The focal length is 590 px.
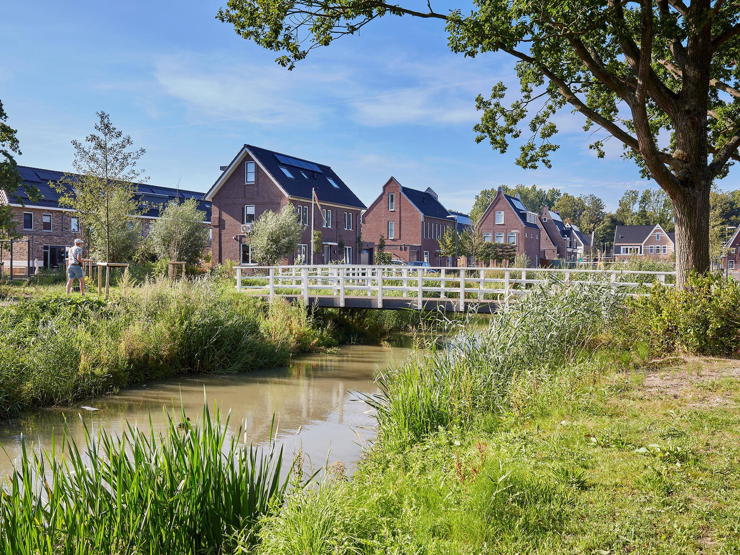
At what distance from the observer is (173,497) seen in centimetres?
373

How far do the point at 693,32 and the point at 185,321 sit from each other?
40.2 ft

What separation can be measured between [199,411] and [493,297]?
37.6ft

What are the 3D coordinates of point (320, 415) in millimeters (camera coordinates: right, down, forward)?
(-904, 2510, 10703)

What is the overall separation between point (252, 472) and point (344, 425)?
5726 millimetres

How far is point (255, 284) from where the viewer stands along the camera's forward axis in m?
26.8

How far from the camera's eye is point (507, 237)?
63594 millimetres

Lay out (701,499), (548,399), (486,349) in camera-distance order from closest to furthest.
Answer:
(701,499), (548,399), (486,349)

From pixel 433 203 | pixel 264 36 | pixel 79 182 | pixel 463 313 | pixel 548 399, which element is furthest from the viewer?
pixel 433 203

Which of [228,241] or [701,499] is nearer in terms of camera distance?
[701,499]

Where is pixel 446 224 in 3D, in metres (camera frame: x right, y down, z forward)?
(8.16, -5.62, 62.81)

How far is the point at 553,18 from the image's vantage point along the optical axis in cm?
1060

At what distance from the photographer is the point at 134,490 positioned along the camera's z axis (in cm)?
367

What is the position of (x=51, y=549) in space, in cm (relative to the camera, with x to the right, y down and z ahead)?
(-188, 161, 348)

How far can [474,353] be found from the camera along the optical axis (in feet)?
26.9

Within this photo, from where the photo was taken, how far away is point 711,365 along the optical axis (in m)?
8.91

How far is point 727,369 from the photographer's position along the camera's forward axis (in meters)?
8.43

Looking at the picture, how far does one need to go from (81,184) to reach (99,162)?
2.65 metres

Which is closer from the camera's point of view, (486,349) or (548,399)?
(548,399)

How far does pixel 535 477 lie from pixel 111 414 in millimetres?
8229

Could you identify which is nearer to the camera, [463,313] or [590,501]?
[590,501]

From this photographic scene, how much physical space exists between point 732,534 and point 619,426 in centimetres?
223

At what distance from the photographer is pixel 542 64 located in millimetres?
11469
